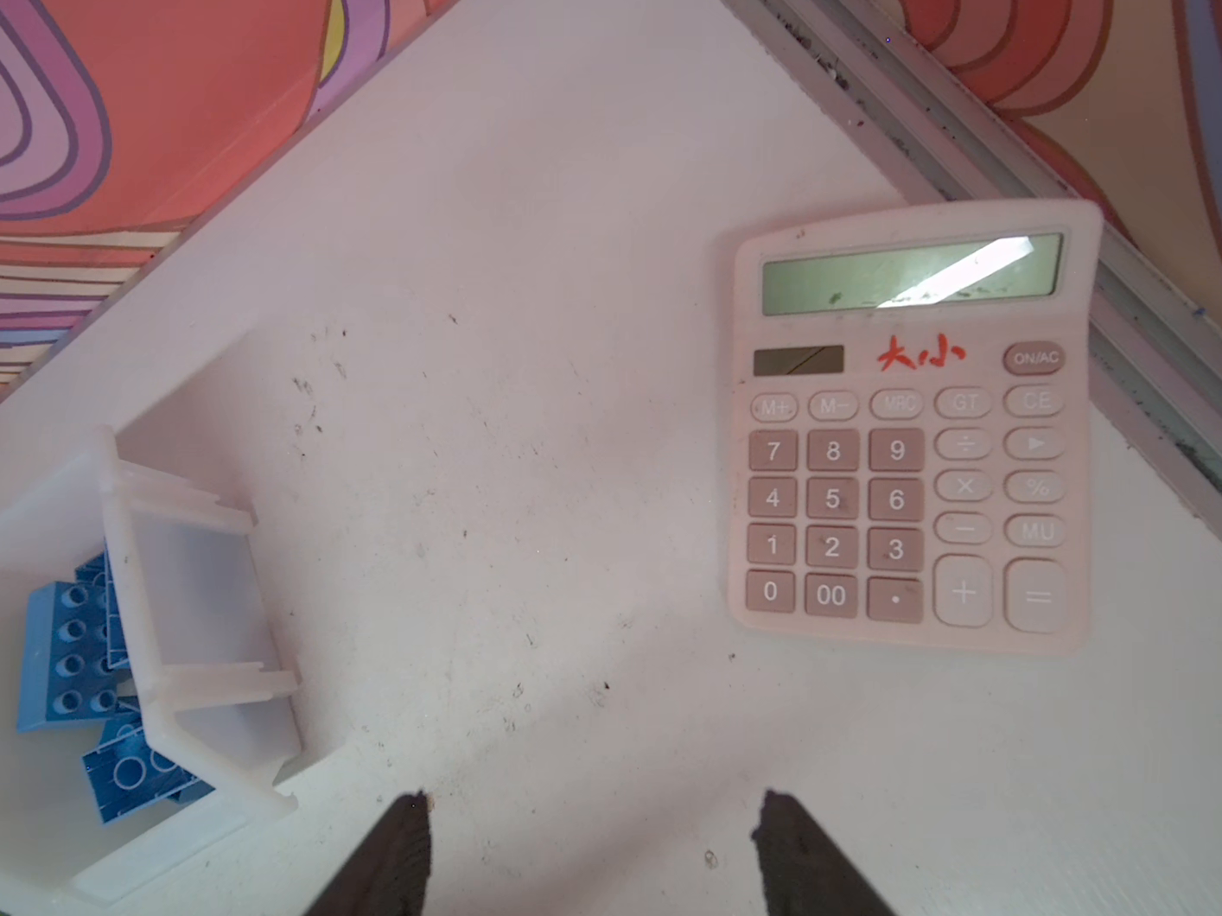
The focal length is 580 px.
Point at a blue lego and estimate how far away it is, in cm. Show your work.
Pixel: (68, 677)
Edge pixels: (51, 584), (73, 724)
Span in pixels = √((73 - 51)² + (724 - 584)²) = 142 px
Physical span ≈ 6.5 cm
Distance from the camera = focal length · physical span / span in pixels = 580 · 6.5 / 142 = 26.5 cm
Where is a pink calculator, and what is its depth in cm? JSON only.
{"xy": [909, 432], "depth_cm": 21.3}
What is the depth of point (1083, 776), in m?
0.197
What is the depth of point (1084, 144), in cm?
26.1
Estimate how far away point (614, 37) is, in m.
0.321
